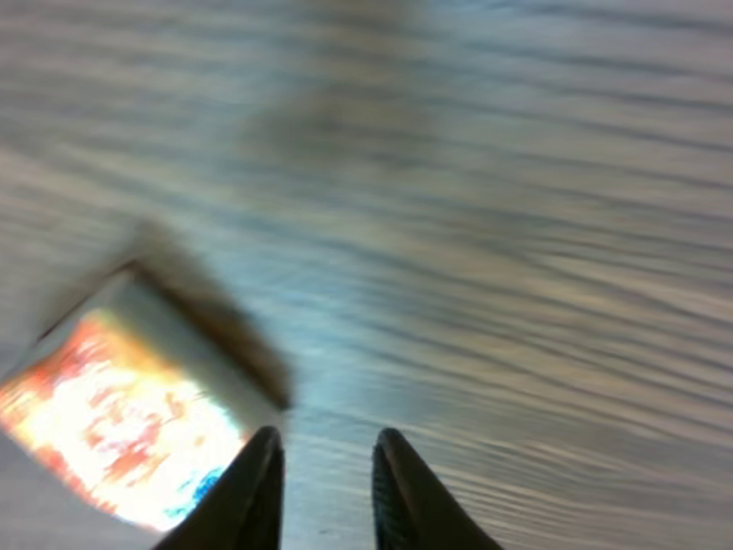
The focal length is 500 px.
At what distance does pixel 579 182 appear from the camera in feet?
0.44

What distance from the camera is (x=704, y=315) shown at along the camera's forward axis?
15.3 cm

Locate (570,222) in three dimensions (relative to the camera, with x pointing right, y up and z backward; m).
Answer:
(0.055, 0.014, -0.138)

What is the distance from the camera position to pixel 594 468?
183 millimetres

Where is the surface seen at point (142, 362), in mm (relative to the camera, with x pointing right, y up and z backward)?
(-61, -24, -130)

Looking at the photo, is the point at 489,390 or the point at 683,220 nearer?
the point at 683,220

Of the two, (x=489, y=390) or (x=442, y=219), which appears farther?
(x=489, y=390)

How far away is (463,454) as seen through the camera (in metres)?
0.18

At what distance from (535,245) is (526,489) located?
10.1 centimetres

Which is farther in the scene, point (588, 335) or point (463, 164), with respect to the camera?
point (588, 335)

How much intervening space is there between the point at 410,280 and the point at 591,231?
0.05 metres

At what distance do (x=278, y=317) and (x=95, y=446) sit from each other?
0.07 m

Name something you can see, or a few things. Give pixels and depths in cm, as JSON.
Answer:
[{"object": "box", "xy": [124, 405], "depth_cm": 13.3}]

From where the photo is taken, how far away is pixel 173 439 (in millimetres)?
137

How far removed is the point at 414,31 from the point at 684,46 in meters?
0.06

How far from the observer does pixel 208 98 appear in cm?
12.0

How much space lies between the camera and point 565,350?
159mm

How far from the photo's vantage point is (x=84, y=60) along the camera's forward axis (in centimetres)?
11.5
